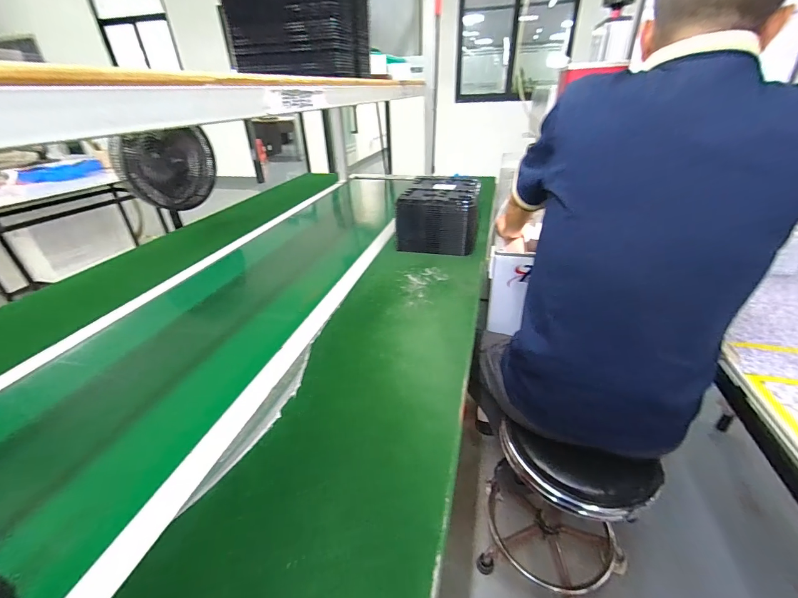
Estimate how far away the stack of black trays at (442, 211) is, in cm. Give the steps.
Opposite edges: (395, 215), (478, 215)
Physical size ≈ 23.9 cm
Size in the image = 478 - 395 = 83 px
Focal length ≈ 350 px
Depth = focal length × physical size / size in the image = 350 × 23.9 / 83 = 100.8 cm
